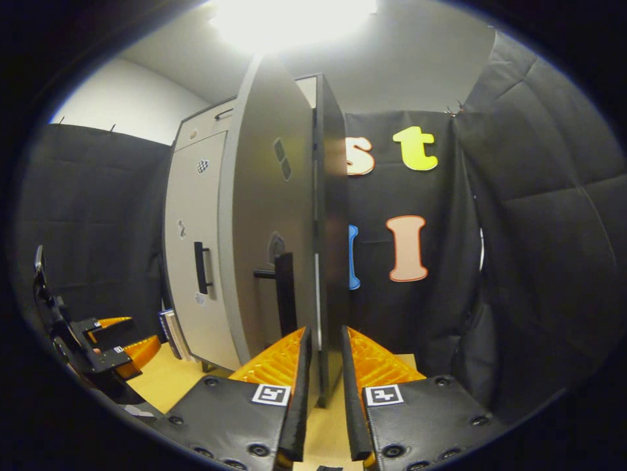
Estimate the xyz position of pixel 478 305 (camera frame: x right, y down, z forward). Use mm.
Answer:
(703, 338, 647)

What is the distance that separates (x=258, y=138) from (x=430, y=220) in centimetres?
82.6

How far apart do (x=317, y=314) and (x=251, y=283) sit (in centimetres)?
25.7

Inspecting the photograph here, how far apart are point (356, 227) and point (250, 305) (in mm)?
761

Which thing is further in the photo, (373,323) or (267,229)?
(373,323)

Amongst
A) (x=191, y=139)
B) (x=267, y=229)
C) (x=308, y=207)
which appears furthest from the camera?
(x=191, y=139)

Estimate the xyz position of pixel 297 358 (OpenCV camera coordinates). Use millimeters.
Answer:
(-11, 80, 102)

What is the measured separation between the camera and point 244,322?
0.527 ft

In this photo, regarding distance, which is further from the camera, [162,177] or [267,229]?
[162,177]

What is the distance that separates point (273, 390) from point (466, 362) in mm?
1001

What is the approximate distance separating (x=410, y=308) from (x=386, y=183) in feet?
2.11

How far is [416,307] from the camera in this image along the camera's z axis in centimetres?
80.4

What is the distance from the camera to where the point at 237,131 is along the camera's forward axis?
0.16 metres

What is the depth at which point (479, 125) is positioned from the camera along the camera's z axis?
507 mm

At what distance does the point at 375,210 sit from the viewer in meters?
0.87

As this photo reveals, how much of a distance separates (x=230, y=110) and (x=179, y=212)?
14.83 inches

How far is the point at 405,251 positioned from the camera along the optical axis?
2.718 ft

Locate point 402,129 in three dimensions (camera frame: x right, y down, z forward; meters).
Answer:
(0.435, -0.610, 0.857)

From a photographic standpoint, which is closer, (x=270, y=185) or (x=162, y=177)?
(x=270, y=185)

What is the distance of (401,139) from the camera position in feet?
2.80

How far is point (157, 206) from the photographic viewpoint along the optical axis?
4.218ft

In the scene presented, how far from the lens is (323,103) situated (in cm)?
38.9

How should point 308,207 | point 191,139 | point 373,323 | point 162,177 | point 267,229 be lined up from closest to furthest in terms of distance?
point 267,229
point 308,207
point 191,139
point 373,323
point 162,177
